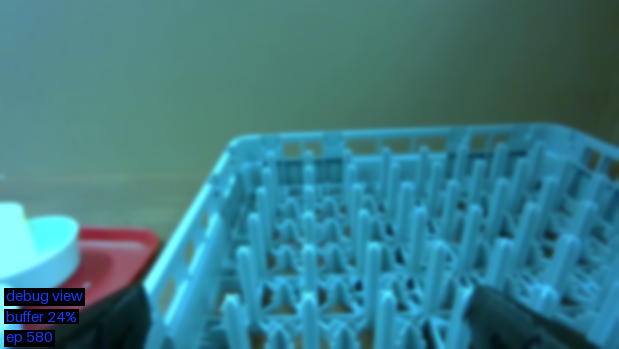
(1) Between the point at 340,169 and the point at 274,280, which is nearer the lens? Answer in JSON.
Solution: {"result": "point at 274,280"}
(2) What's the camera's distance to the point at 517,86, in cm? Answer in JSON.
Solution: {"result_cm": 57.2}
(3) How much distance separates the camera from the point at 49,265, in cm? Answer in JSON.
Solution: {"result_cm": 34.2}
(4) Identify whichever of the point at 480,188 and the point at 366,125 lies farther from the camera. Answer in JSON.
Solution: {"result": "point at 366,125"}
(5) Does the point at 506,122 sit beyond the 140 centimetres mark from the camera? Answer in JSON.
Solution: {"result": false}
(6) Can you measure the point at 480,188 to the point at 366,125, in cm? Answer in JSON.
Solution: {"result_cm": 23.5}
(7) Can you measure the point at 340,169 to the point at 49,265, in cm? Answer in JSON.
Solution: {"result_cm": 37.4}
